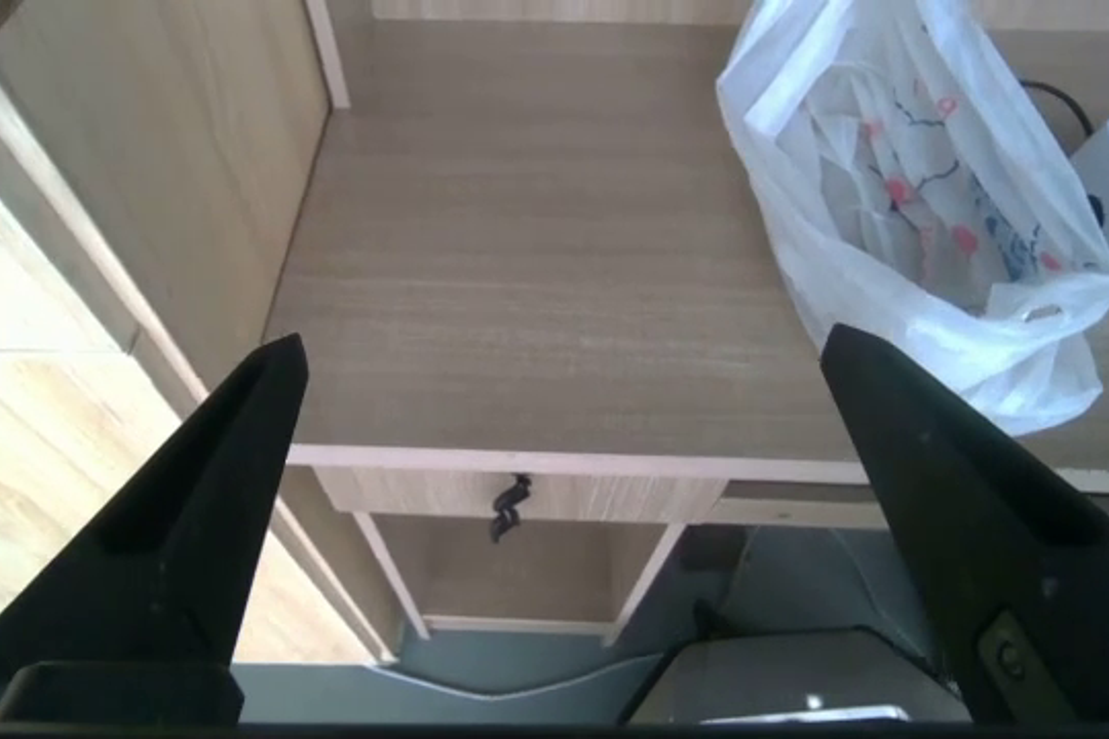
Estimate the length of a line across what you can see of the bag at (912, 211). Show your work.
Physical span ≈ 17.9 cm
Edge pixels: (784, 278), (1052, 138)
Apparent span = √((1052 - 784)² + (278 - 138)²) = 302 px
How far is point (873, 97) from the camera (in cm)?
52.1
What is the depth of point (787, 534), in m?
1.072
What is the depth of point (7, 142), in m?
0.219
